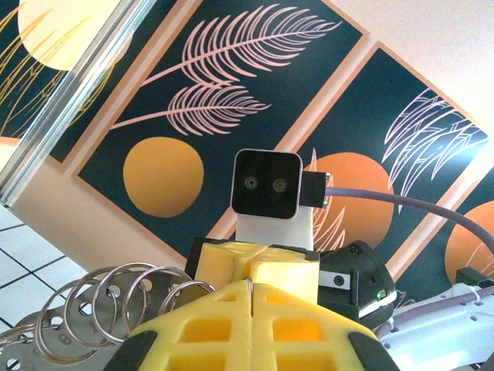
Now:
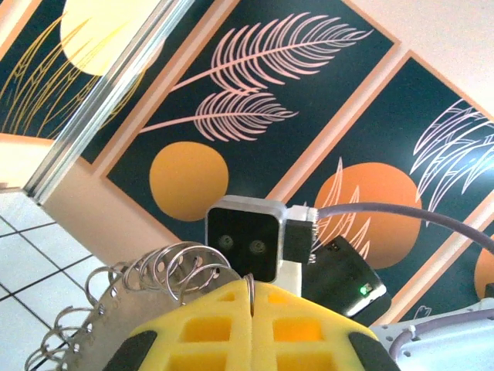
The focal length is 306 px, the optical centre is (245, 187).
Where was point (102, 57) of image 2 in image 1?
[67, 51]
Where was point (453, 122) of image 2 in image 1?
[421, 111]
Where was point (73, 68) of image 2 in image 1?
[36, 62]
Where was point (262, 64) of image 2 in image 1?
[234, 57]
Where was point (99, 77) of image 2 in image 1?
[66, 72]
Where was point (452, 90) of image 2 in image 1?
[419, 79]
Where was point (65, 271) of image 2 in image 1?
[35, 273]
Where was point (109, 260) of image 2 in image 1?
[84, 260]
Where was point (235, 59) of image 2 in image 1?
[206, 52]
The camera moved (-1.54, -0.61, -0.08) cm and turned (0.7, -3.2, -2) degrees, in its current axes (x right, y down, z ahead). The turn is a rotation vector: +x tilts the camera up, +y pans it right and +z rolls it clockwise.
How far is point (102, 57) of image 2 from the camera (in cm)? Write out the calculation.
Same point in image 1: (67, 51)
Lens distortion: small
With the camera's turn undone = (67, 51) rotated by (-0.7, 3.2, 2) degrees = (95, 54)
Disparity in x = 95 − 102 = -7 px, too small to triangulate
Estimated depth ≈ 59.7 cm
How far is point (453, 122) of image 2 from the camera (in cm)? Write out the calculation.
Same point in image 1: (421, 111)
Lens distortion: small
With the camera's turn undone = (421, 111) rotated by (-0.7, 3.2, 2) degrees = (447, 119)
Disparity in x = 447 − 453 = -6 px, too small to triangulate
Estimated depth ≈ 61.9 cm
